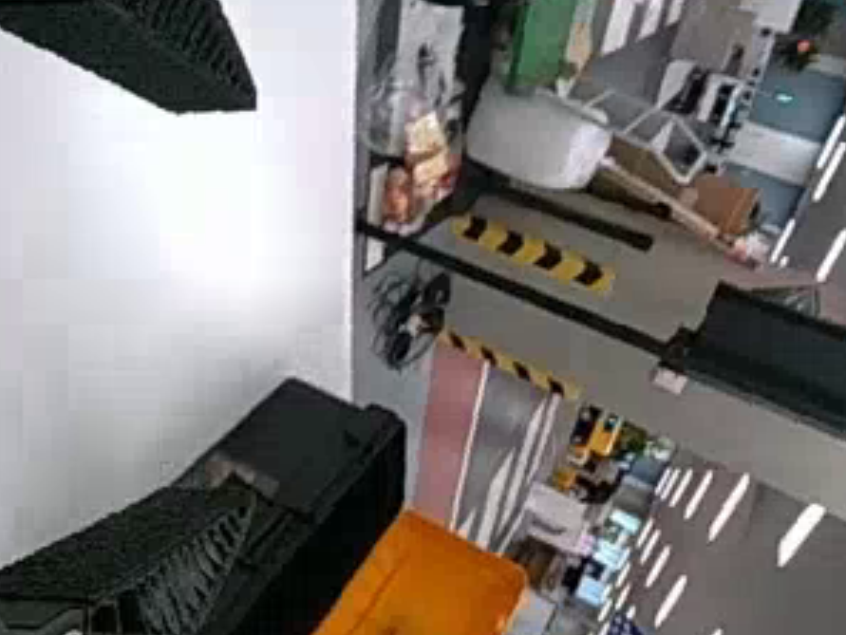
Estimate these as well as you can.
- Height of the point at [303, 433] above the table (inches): 3
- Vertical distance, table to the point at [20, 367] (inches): 0
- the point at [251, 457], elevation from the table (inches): 2
